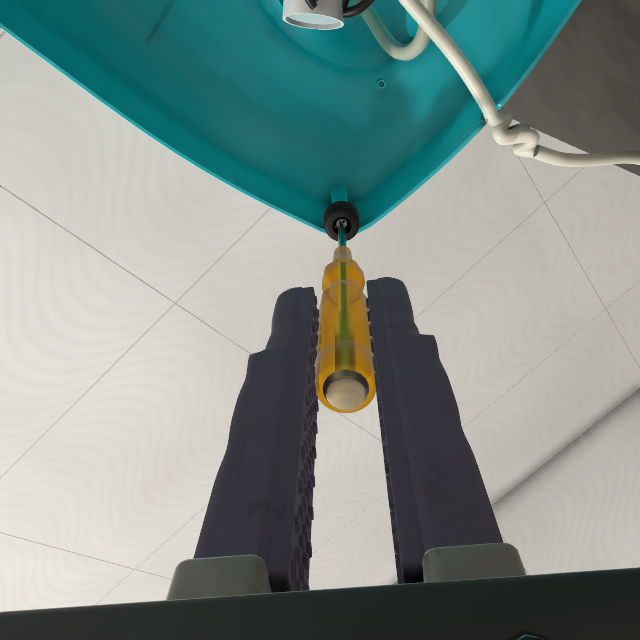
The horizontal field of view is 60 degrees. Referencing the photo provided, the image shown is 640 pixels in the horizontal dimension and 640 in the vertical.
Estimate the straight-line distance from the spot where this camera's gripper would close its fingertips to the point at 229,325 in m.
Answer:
0.593

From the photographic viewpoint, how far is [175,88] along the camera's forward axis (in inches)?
10.77

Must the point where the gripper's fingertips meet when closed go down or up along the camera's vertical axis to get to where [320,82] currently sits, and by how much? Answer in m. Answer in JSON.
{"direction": "up", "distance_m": 0.116}

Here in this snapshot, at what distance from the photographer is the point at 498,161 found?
2.441 feet

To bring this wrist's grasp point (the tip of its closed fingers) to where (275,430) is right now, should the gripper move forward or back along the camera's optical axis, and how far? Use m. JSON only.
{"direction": "back", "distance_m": 0.065}

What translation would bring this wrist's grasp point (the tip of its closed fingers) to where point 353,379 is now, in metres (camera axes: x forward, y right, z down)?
(-0.040, 0.001, 0.017)

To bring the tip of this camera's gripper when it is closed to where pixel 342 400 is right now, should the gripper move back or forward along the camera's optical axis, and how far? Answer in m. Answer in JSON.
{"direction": "back", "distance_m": 0.037}

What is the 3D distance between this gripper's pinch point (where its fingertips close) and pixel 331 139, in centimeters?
15.6

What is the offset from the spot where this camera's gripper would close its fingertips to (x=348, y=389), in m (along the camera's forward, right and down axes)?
(-0.038, 0.000, 0.020)

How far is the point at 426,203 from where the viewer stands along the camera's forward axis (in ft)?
2.438

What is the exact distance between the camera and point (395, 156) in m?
0.284

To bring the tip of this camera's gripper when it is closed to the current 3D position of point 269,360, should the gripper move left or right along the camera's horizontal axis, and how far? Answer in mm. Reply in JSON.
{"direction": "left", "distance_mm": 18}

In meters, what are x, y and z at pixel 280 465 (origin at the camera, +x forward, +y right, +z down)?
(0.096, -0.007, 0.025)

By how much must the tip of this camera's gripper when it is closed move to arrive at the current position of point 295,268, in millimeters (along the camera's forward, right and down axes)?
(563, -39, -64)

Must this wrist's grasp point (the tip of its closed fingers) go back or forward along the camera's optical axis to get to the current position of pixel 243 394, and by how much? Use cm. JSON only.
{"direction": "back", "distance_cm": 5.2}

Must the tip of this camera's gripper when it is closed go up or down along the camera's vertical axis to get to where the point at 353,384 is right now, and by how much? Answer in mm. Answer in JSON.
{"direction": "down", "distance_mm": 19}

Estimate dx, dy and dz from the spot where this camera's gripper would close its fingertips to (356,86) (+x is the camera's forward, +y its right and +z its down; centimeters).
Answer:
(11.4, 1.2, -11.4)
